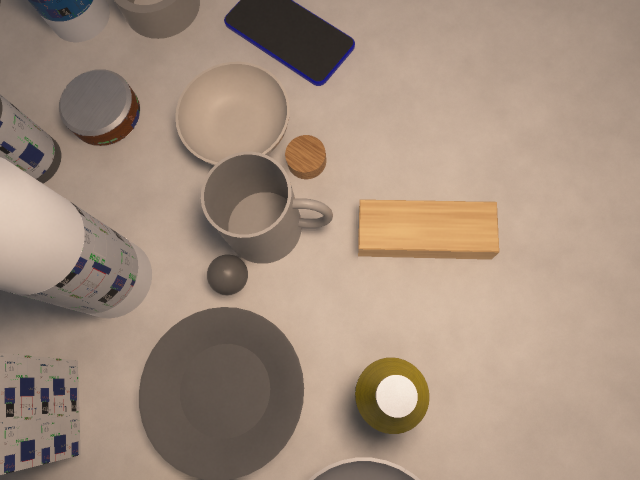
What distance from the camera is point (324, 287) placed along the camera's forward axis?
57.6 cm

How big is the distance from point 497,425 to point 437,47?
43.1 centimetres

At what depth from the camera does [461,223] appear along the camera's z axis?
0.551 metres

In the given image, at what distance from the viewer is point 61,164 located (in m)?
0.633

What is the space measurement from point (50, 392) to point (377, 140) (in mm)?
426

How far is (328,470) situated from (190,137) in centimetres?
37.9

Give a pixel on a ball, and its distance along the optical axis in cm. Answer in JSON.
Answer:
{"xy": [227, 274], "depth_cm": 54.3}

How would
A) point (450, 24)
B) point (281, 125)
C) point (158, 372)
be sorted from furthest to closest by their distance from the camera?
1. point (450, 24)
2. point (281, 125)
3. point (158, 372)

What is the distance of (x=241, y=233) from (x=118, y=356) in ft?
0.602

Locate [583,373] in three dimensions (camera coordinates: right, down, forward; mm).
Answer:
(264, 134, 538)

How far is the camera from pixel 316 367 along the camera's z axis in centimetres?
55.5

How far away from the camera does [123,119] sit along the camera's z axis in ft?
1.999

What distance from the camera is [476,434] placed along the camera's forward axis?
52.9cm

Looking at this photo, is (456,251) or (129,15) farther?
(129,15)

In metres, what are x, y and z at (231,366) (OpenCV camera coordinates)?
(-0.091, 0.131, 0.556)

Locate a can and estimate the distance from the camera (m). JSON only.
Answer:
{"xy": [99, 107], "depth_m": 0.610}

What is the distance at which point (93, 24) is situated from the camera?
26.07 inches

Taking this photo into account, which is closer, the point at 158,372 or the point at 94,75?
the point at 158,372

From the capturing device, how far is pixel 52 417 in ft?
1.657
